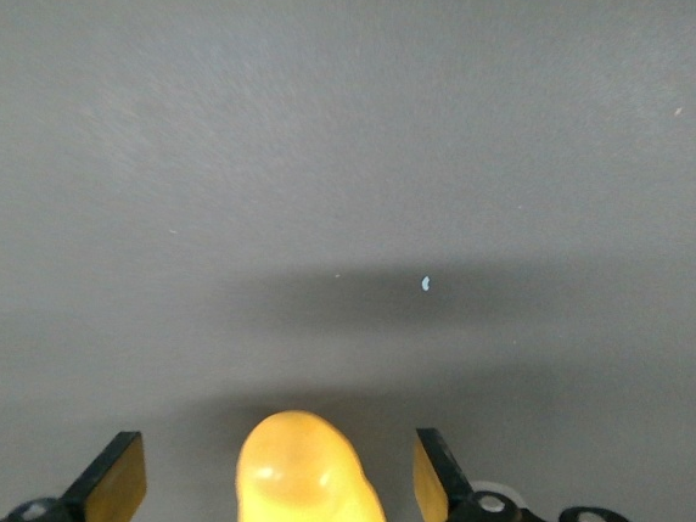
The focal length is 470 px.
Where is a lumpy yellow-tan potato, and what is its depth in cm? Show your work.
Position in the image: (310, 510)
Opposite edges: (236, 490), (374, 490)
Size in pixels = 374 - 236 = 138 px
True size ~ 6.7 cm
Depth = focal length * true size / size in pixels = 470 * 6.7 / 138 = 22.8 cm
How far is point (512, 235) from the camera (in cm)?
23.3
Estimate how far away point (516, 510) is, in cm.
10.4
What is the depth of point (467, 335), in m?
0.242
